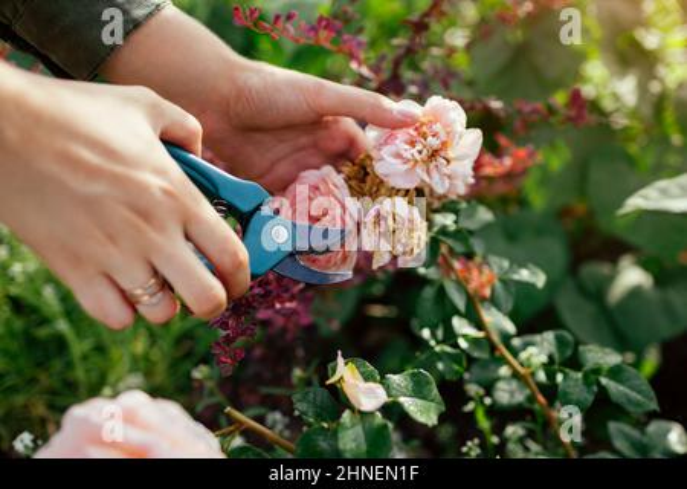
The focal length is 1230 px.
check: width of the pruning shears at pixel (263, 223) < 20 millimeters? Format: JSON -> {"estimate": false}
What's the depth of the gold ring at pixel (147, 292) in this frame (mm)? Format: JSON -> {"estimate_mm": 645}
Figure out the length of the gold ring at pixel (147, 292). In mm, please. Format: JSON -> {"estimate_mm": 20}
